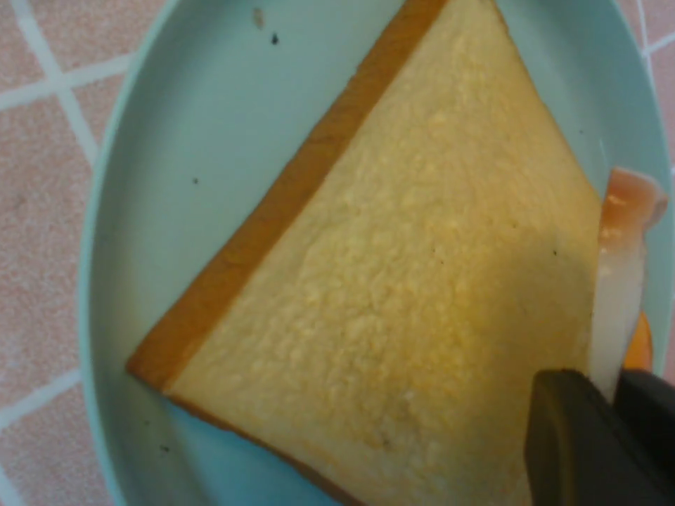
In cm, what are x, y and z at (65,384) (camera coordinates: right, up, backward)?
(-5.4, -2.6, -12.6)

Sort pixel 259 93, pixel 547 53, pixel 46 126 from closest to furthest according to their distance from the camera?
1. pixel 46 126
2. pixel 259 93
3. pixel 547 53

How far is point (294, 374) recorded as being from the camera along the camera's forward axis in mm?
125

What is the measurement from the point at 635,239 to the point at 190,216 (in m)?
0.09

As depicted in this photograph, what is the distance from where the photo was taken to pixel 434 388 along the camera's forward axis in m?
0.15

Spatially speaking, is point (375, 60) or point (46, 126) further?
point (375, 60)

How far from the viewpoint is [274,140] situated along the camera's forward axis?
14.6 cm

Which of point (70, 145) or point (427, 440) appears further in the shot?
point (427, 440)

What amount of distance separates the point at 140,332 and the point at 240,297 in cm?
2.3

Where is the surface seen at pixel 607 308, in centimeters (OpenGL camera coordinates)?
(4.6, -1.0, -11.0)

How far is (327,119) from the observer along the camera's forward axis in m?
0.15

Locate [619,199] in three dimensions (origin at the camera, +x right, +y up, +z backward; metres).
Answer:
(0.052, 0.010, -0.118)

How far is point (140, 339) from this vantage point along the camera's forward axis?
0.12 m

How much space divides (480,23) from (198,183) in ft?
0.26

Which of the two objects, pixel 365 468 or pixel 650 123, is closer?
pixel 365 468

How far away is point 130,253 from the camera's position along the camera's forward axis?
12.5 centimetres

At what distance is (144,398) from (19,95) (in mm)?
62

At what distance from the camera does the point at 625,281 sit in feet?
0.37

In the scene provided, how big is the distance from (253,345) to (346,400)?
0.087 ft

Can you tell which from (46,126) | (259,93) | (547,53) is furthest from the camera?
(547,53)

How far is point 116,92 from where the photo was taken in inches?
5.14

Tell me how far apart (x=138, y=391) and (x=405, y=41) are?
9.7 cm

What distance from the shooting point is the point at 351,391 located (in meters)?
0.13
